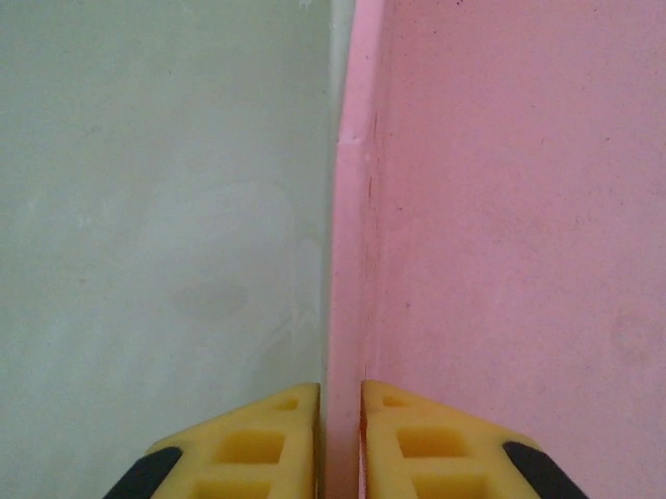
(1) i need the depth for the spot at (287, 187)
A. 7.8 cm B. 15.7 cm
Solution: B
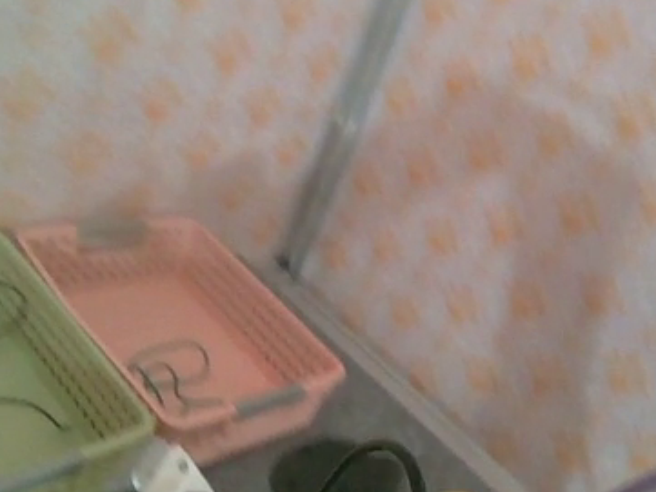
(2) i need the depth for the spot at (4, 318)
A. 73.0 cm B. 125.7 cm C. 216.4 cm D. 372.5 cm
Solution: A
